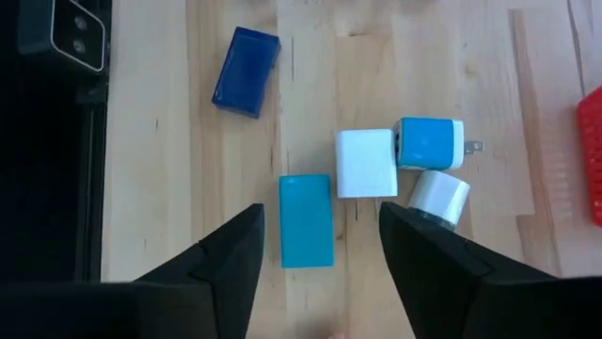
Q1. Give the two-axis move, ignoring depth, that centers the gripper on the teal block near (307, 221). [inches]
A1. left: 0.2, down: 2.1

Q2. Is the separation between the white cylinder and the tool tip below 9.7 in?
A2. yes

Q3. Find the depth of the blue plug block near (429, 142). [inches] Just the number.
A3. 7.7

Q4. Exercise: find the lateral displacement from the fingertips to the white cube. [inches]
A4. right: 1.3

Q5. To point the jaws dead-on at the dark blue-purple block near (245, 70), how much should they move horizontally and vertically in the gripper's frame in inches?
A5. left: 2.0, up: 1.7

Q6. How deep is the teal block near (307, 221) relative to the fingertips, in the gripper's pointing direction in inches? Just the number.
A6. 3.5

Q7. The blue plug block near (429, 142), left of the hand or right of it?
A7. right

